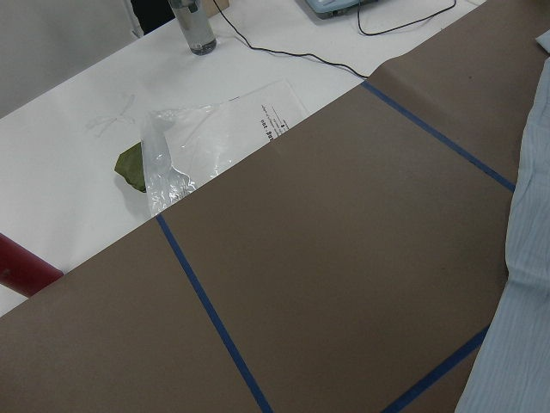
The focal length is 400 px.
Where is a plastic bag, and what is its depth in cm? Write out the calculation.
Location: (190, 144)
Opposite edges: (143, 170), (281, 81)
Size in the image = √((281 − 143)² + (170 − 81)²) = 164 px
Actual size ≈ 35.6 cm
Depth = focal length × actual size / size in the image = 400 × 35.6 / 164 = 86.8 cm
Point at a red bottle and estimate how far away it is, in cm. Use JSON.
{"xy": [26, 273], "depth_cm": 63.0}
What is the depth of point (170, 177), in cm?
74.1
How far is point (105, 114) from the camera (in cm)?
95.8
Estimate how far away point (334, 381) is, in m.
0.43
